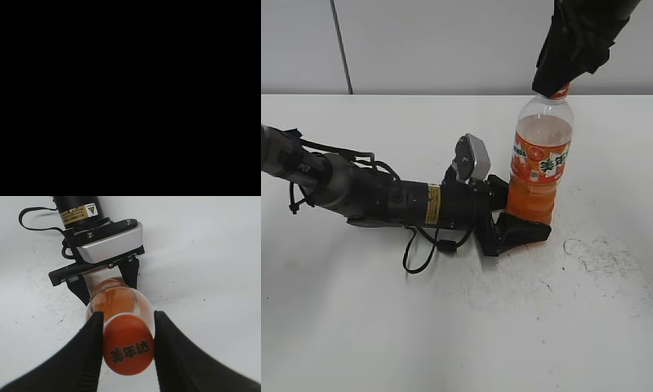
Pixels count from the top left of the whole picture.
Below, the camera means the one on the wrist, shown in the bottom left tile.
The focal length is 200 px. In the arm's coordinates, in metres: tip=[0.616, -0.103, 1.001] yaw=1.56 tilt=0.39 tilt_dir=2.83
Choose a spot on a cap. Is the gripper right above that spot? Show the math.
Cap: at (128, 345)
Where the gripper would land: (129, 328)
Error right in the image ≈ -0.003 m
Error up in the image ≈ -0.005 m
Image right, in the arm's axes = (cos(yaw), sin(yaw)) = (cos(1.56), sin(1.56)) = (0.011, 1.000)
Image up, in the arm's axes = (-sin(yaw), cos(yaw)) = (-1.000, 0.011)
Move = error right × image right + error up × image up = -0.003 × (0.011, 1.000) + (-0.005) × (-1.000, 0.011) = (0.005, -0.003) m
Target = tip + move = (0.616, -0.103) + (0.005, -0.003) = (0.621, -0.106) m
Length of the move = √(0.005² + (-0.003)²) = 0.006 m
Lined up (within 0.02 m)? 0.006 < 0.02, so yes
